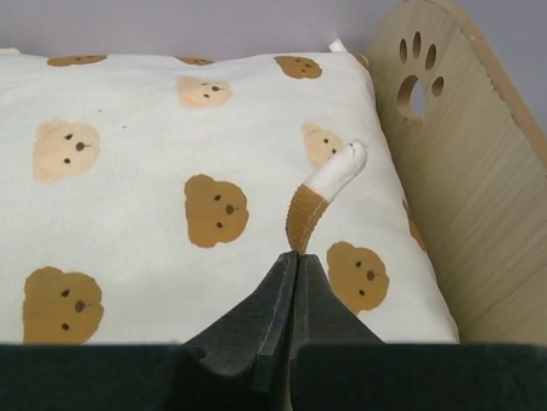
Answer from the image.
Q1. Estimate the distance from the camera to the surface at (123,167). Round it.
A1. Roughly 25 centimetres from the viewpoint.

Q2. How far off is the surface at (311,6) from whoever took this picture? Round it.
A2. 40 centimetres or so.

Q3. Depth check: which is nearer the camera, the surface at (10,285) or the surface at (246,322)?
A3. The surface at (246,322) is closer.

